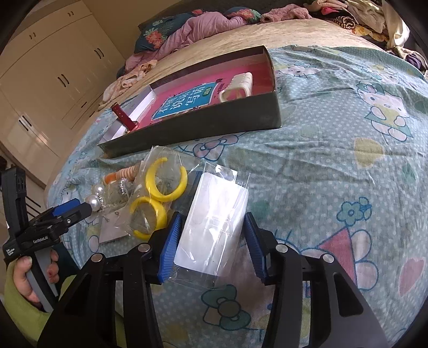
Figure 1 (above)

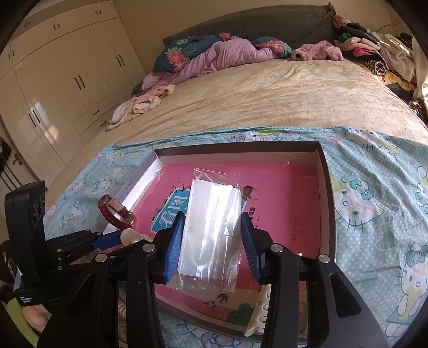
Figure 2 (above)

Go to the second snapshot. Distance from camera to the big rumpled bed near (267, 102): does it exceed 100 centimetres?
no
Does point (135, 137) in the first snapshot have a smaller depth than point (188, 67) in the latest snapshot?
yes
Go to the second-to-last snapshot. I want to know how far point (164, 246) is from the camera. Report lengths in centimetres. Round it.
8 centimetres
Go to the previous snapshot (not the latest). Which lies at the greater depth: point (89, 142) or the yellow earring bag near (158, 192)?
point (89, 142)
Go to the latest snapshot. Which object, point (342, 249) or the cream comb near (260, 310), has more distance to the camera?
point (342, 249)
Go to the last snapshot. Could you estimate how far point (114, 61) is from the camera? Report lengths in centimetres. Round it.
173 centimetres
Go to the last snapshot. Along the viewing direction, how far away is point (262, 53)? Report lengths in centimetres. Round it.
97 centimetres
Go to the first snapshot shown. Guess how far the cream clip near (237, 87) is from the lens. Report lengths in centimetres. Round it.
13 centimetres
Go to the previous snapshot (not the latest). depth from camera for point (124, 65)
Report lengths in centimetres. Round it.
107 centimetres
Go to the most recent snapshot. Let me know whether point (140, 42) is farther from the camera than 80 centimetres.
yes
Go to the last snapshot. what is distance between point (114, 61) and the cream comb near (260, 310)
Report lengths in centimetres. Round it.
291 centimetres
